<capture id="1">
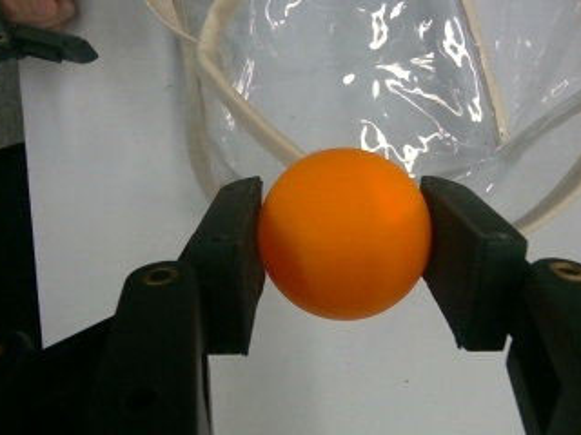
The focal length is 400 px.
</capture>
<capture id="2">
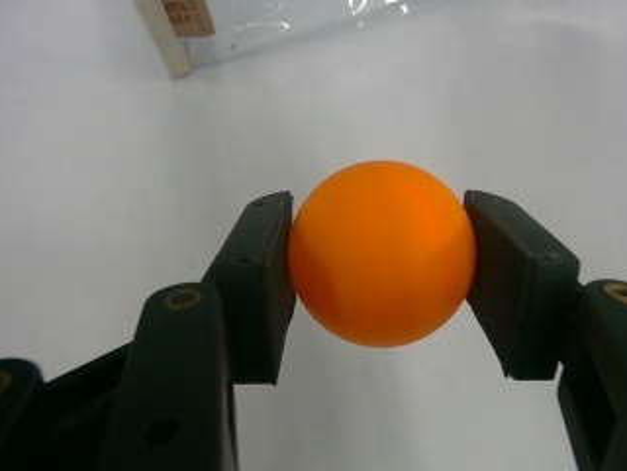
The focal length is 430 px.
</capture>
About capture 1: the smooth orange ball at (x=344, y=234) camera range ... 87 mm.
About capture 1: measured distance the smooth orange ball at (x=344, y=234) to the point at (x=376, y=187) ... 14 mm.
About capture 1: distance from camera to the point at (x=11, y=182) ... 491 mm.
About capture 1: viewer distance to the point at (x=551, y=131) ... 314 mm.
